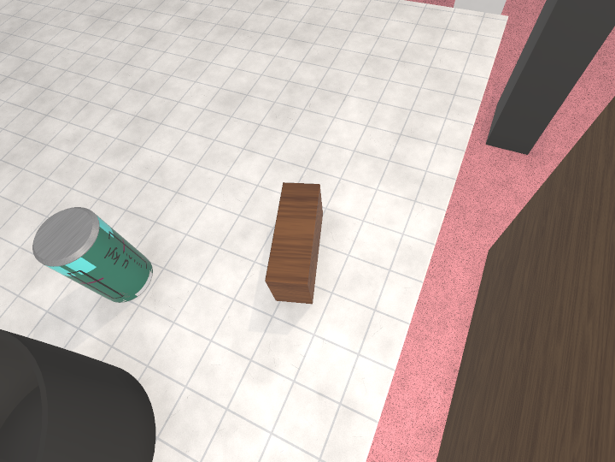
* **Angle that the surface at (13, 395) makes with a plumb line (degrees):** 2
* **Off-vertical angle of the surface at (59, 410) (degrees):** 0
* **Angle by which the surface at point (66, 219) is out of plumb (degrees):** 90
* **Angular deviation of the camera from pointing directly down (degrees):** 29
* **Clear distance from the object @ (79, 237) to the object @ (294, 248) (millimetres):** 161
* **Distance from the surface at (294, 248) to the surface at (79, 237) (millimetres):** 210
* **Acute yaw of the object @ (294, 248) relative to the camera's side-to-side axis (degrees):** 83
